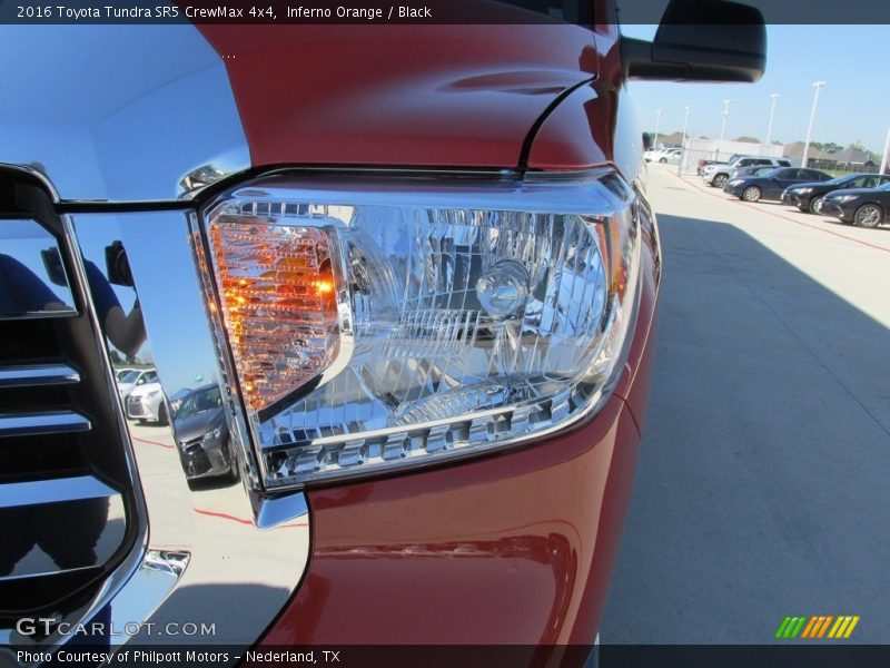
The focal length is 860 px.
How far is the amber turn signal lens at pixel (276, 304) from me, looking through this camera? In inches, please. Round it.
33 inches
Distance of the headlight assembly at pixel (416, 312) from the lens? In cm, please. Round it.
88 centimeters
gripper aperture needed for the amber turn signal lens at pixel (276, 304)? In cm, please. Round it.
11 centimeters
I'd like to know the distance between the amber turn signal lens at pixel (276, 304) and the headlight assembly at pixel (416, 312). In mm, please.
140 millimeters
